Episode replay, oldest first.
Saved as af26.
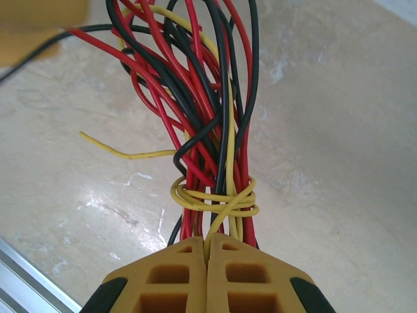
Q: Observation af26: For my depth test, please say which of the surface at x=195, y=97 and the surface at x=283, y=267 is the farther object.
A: surface at x=195, y=97
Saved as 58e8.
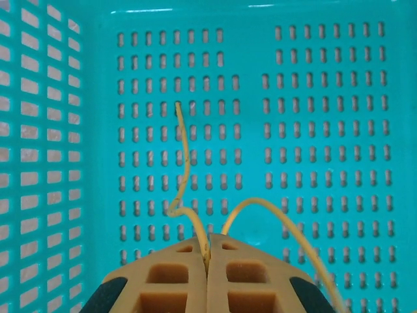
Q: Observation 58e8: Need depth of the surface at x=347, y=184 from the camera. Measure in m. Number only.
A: 0.152
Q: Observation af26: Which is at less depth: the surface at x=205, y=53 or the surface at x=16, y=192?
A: surface at x=205, y=53
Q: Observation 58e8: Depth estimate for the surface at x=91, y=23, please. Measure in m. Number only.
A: 0.148
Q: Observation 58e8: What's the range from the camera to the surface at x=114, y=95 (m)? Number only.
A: 0.159
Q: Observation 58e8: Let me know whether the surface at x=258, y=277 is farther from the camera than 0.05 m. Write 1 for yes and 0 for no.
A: 1
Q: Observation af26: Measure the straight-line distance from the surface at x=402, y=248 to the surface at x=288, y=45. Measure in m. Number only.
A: 0.218
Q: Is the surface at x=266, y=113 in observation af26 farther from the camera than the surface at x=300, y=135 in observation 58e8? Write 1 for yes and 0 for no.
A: 1
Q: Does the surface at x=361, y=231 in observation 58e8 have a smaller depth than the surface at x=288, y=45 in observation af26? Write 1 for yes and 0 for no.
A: 1
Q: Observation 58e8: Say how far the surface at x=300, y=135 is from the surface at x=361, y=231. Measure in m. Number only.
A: 0.067
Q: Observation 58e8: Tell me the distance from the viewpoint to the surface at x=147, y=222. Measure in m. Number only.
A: 0.157
